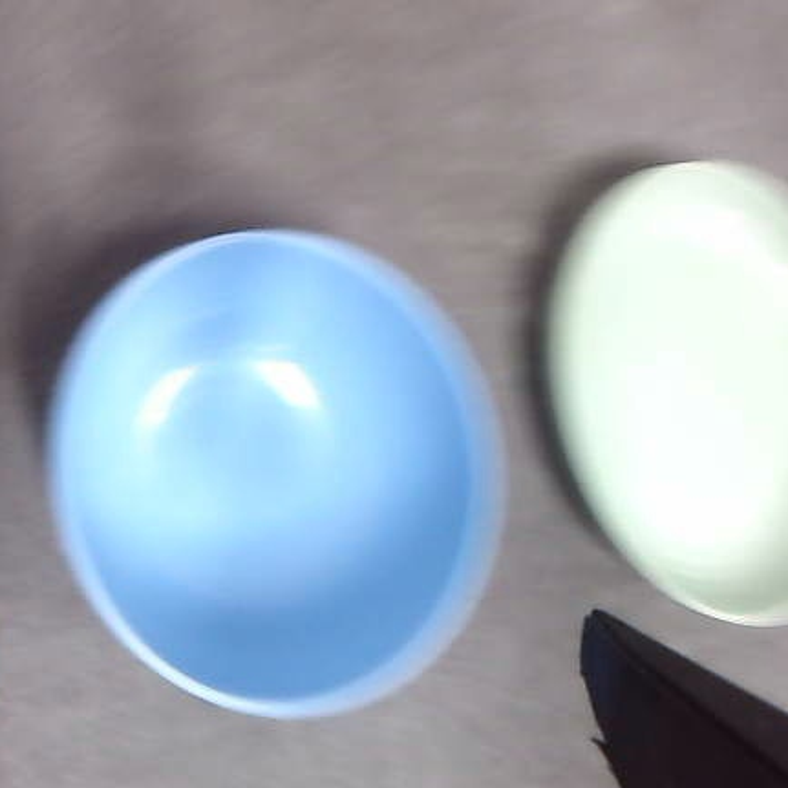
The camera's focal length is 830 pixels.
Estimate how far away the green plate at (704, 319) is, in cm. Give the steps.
Real span ~ 19.9 cm
Opposite edges: (703, 163), (703, 611)
Apparent span = 611 - 163 = 448 px
Distance = focal length * real span / apparent span = 830 * 19.9 / 448 = 36.9 cm
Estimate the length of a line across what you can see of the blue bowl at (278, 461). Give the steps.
Real span ~ 14.0 cm
Opposite edges: (275, 231), (275, 715)
Apparent span = 715 - 231 = 484 px
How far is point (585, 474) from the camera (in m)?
0.333
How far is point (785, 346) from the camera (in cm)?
40.9
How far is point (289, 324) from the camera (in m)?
0.279
